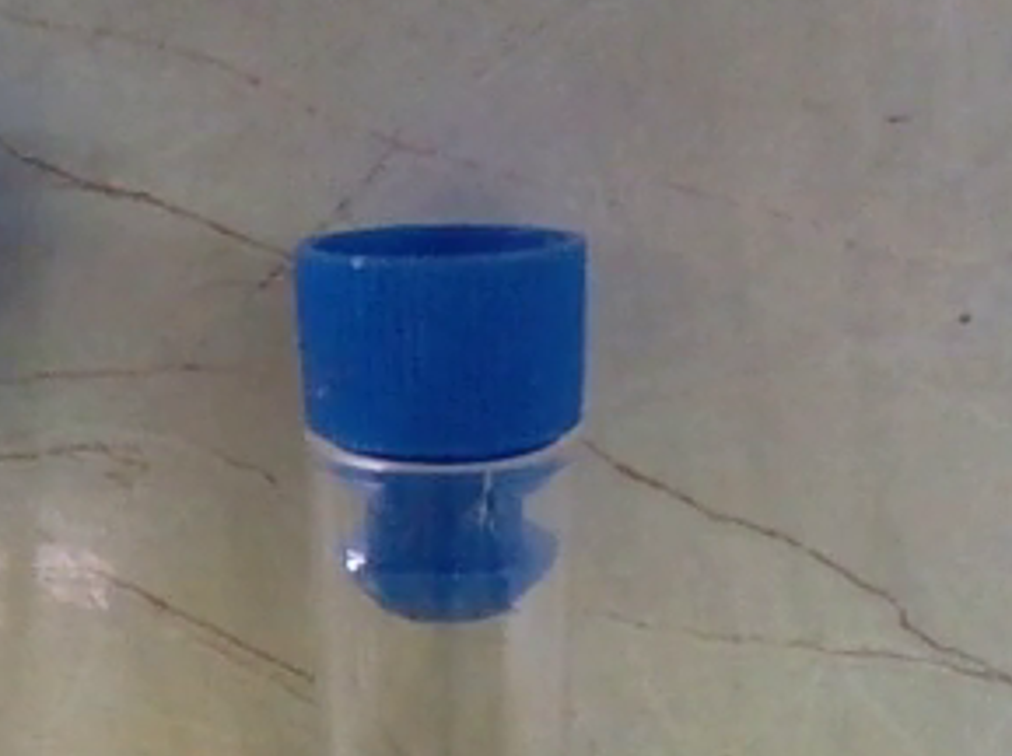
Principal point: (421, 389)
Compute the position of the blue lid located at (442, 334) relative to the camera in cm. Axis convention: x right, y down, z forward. (0.1, -0.3, 7.1)
